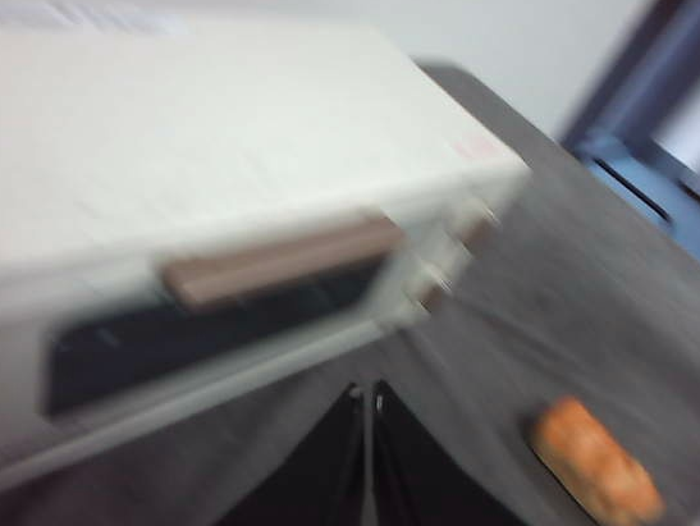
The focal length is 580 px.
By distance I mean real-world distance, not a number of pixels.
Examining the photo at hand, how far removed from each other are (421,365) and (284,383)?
0.442ft

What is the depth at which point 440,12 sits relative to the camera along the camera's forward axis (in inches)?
40.50

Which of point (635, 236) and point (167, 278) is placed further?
point (635, 236)

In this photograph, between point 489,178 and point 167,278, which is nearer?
point 167,278

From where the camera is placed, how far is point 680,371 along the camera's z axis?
0.66m

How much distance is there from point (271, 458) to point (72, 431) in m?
0.14

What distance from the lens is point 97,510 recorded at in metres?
0.35

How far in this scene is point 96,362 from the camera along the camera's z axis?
0.960ft

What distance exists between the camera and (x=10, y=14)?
32.1 cm

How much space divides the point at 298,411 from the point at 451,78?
80.4 centimetres

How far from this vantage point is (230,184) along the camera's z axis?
28.1cm

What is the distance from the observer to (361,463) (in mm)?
102

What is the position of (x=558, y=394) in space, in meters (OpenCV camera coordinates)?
(0.205, 0.129, 0.566)

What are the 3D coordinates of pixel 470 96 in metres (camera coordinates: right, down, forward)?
(0.217, -0.300, 1.041)

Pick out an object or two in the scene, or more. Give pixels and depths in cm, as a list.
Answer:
- golden-orange bread (593,463): 46.0 cm

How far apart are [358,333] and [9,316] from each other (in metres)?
0.29

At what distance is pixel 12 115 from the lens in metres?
0.26

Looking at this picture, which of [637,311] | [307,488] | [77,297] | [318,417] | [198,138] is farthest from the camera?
[637,311]
